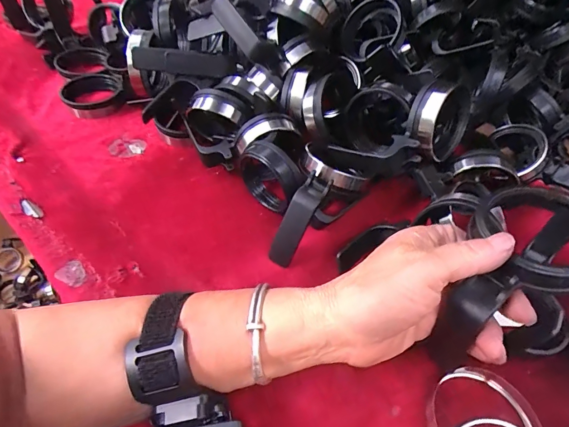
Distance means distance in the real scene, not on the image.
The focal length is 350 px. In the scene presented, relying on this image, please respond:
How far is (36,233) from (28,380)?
0.578ft

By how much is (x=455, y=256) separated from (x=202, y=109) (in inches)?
10.71

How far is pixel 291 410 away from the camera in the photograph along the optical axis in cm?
24.1

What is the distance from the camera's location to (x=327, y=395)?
0.812ft

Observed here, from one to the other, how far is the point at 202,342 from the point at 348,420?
12.1 cm

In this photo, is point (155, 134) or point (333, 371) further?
point (155, 134)

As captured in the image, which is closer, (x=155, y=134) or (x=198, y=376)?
(x=198, y=376)

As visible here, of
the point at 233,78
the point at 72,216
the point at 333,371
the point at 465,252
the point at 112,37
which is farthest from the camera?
the point at 112,37

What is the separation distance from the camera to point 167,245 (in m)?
0.332

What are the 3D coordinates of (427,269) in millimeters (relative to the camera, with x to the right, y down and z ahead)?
(72, 28, 175)

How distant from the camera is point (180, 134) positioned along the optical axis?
16.19 inches

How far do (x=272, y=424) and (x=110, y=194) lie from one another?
26.6 cm

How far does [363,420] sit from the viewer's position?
0.239 m

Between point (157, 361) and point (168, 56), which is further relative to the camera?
point (168, 56)

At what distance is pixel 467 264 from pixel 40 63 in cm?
61.9

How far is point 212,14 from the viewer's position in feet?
1.206

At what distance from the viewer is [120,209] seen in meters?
0.348

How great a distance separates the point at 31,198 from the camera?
35.0 centimetres

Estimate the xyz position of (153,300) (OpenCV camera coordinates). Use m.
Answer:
(-0.081, 0.054, 0.218)

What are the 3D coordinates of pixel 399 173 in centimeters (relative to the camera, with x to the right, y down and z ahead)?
(10.8, -3.8, 32.9)

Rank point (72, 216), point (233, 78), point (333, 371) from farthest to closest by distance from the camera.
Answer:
point (233, 78) > point (72, 216) > point (333, 371)

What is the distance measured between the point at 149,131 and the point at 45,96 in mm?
171

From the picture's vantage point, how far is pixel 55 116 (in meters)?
0.446
